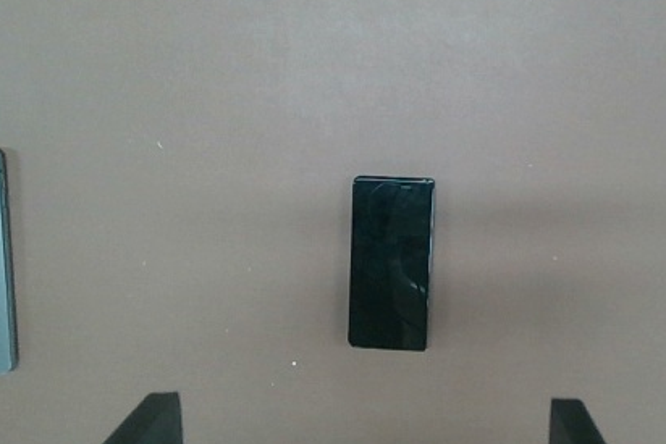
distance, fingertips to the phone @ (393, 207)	15 inches
